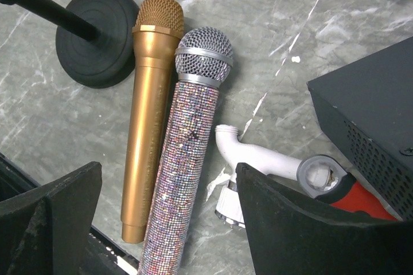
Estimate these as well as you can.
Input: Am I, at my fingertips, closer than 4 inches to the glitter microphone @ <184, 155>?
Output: yes
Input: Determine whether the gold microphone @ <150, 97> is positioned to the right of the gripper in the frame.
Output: no
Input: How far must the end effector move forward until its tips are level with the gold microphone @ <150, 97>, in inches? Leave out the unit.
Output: 3.5
